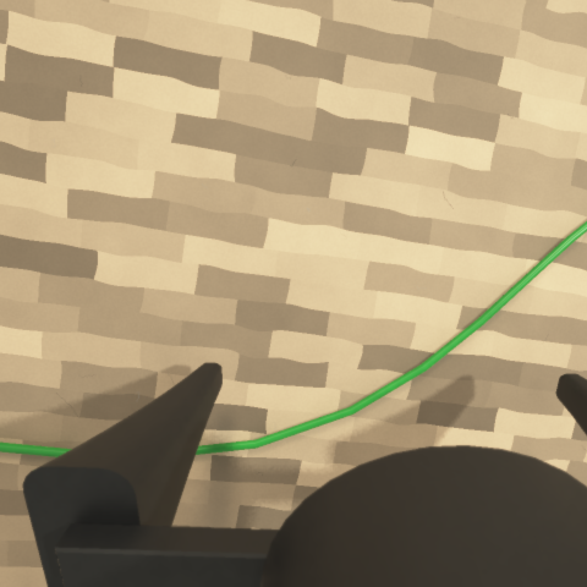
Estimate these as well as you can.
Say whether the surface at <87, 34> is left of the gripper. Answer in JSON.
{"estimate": true}
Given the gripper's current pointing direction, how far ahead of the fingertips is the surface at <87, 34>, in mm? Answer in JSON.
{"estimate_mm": 33}
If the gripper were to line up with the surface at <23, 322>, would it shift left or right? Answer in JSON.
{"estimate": "left"}
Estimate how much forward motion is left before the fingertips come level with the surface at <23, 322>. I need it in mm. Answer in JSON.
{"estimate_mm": 11}
